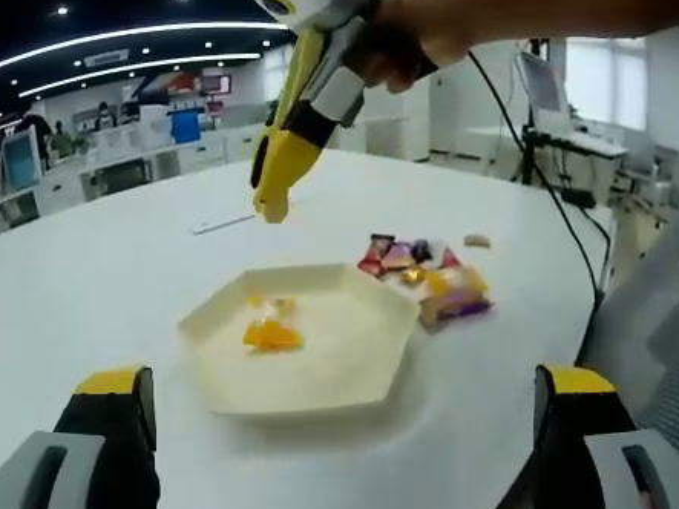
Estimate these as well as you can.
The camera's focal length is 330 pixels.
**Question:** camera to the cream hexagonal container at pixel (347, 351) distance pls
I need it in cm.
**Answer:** 28.2 centimeters

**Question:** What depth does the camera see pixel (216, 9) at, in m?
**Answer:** 3.895 meters

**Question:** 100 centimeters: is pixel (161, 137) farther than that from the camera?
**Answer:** yes

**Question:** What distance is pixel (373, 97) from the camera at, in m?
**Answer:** 4.323 meters

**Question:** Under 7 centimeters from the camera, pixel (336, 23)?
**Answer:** no

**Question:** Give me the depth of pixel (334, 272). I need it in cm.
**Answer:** 36.9 centimeters

